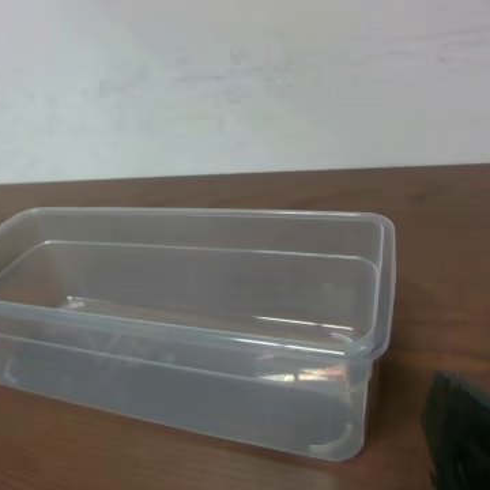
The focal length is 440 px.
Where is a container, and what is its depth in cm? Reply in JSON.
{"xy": [121, 286], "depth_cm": 40.3}
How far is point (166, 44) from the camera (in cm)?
58.0
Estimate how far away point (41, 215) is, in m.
0.383
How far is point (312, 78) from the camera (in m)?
0.546
